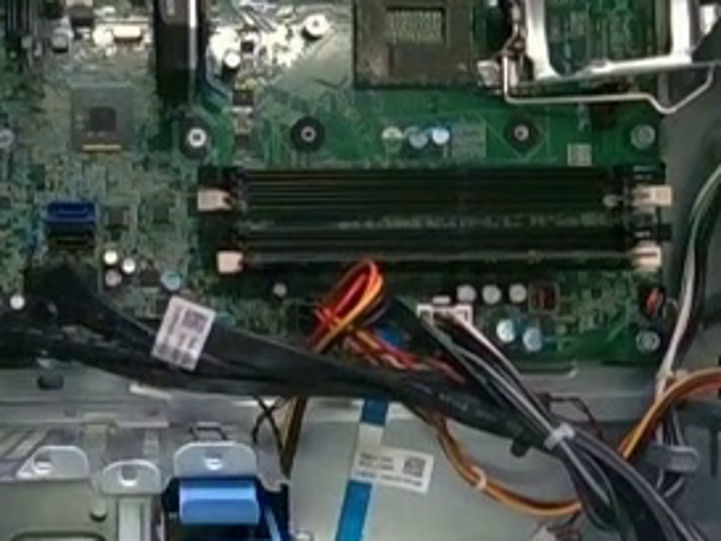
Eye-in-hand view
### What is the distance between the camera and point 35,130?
The depth is 35.0cm.

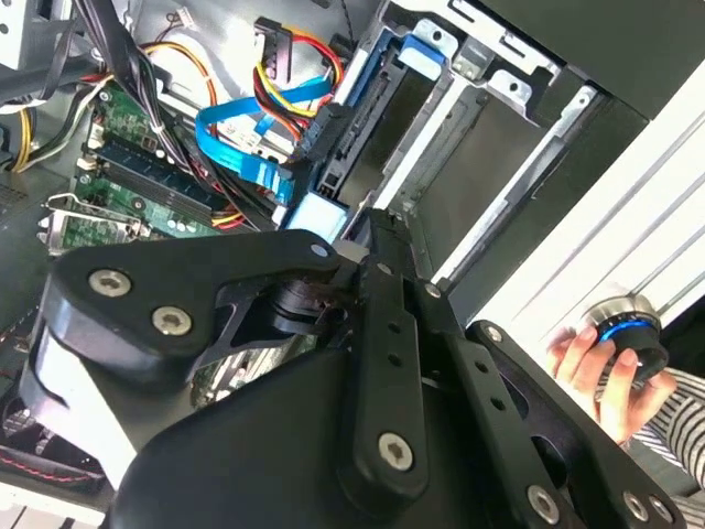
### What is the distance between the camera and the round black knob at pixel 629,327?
The depth is 39.2cm.

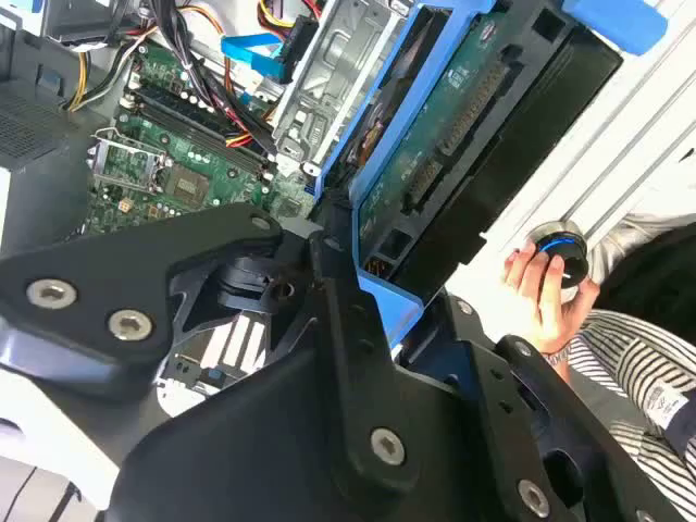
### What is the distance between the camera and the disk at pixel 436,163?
The depth is 10.7cm.

